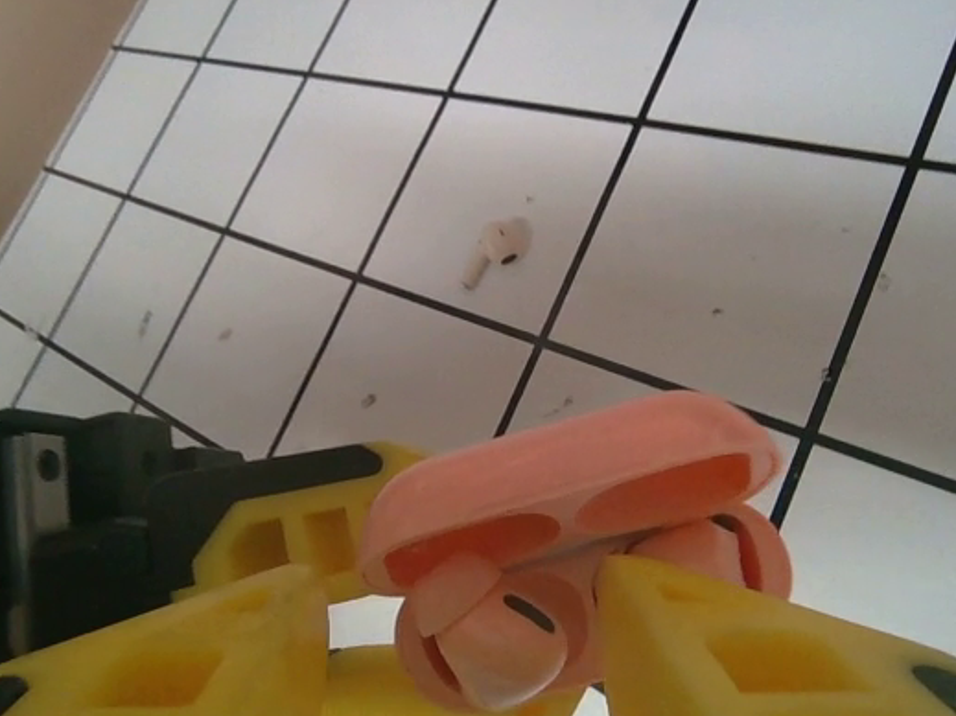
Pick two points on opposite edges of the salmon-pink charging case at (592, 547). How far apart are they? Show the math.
True size ~ 5.3 cm
Edge pixels: (403, 600), (745, 505)
Size in pixels = sqrt((745 - 403)**2 + (600 - 505)**2) = 355 px
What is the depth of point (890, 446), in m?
0.219
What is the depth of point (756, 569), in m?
0.107
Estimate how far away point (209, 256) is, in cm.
39.4
